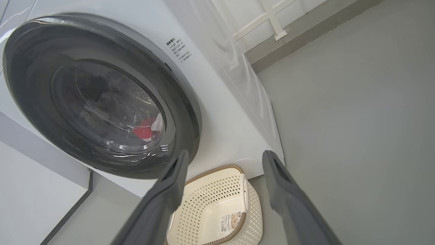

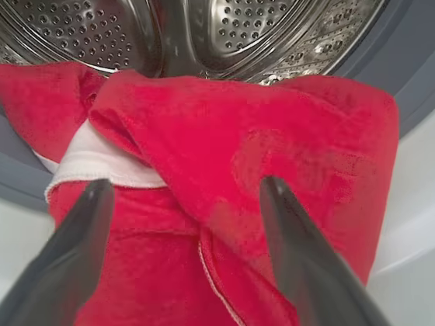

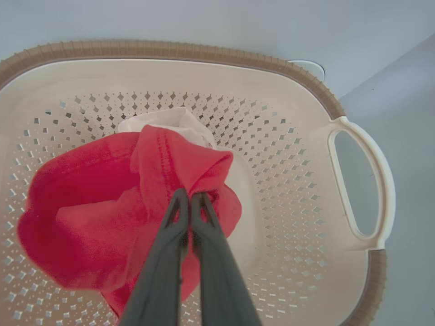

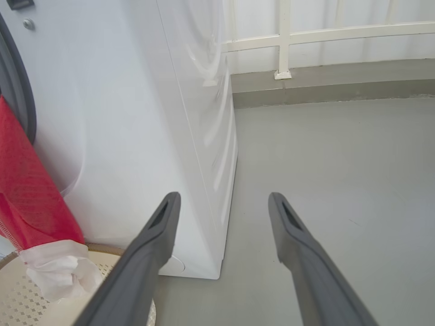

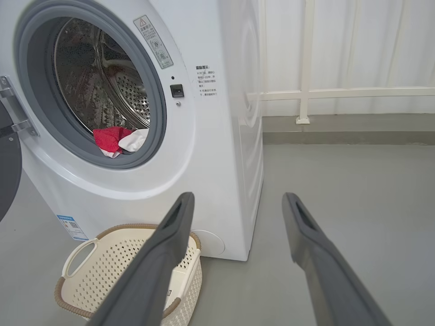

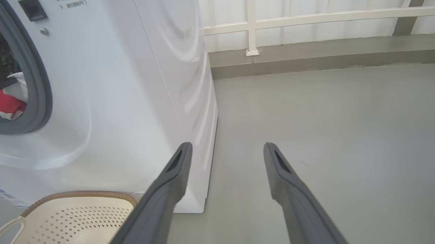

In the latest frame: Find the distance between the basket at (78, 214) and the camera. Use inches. 16.8 inches
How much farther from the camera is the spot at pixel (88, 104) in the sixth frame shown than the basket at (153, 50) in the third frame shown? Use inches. 3.6 inches
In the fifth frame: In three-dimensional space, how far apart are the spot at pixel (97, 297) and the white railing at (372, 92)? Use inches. 52.1 inches
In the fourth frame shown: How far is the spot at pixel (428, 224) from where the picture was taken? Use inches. 17.1 inches
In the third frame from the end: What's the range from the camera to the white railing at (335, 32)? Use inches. 33.0 inches
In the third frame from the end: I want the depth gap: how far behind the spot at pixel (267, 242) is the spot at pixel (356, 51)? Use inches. 20.5 inches
